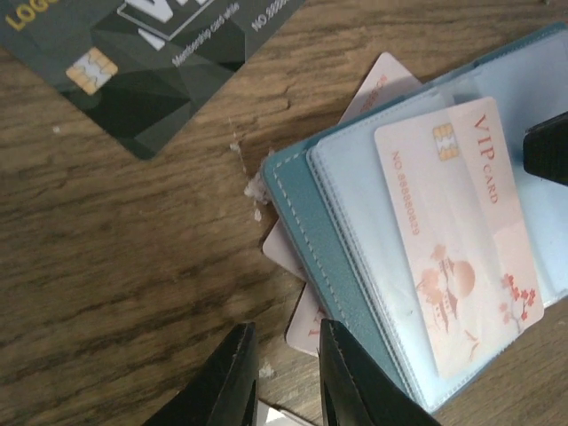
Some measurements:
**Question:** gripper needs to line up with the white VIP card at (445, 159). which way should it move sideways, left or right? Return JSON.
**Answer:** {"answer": "right"}

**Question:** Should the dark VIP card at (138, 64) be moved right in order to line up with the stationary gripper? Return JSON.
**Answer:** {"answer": true}

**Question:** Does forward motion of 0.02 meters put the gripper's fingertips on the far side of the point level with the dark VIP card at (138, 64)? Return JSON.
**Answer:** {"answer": false}

